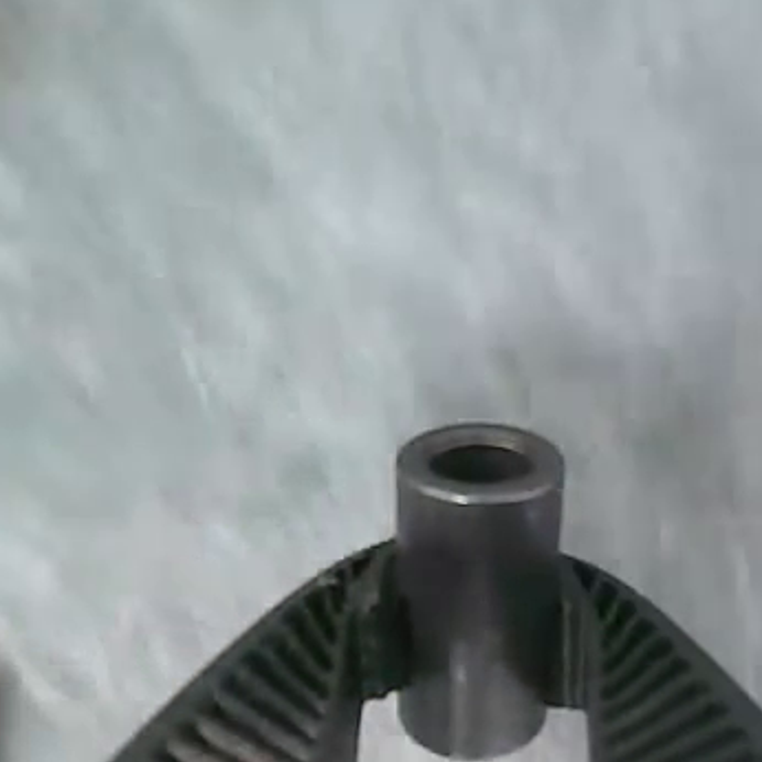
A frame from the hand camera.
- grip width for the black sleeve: 19 mm
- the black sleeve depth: 108 mm
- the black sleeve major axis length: 41 mm
